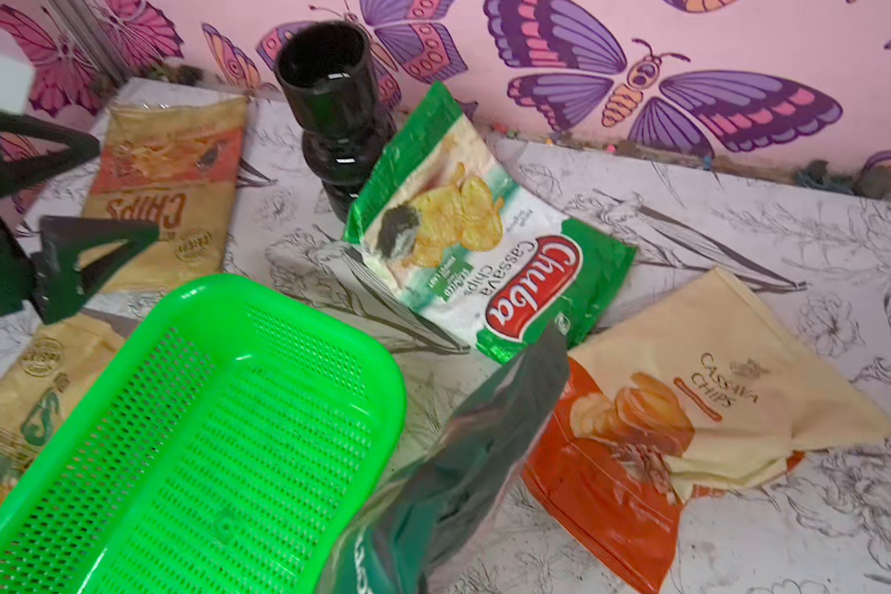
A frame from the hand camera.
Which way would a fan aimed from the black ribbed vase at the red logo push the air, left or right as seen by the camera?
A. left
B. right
B
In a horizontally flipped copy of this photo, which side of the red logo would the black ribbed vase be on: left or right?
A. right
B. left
A
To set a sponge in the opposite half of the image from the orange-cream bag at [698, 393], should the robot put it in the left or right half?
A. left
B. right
A
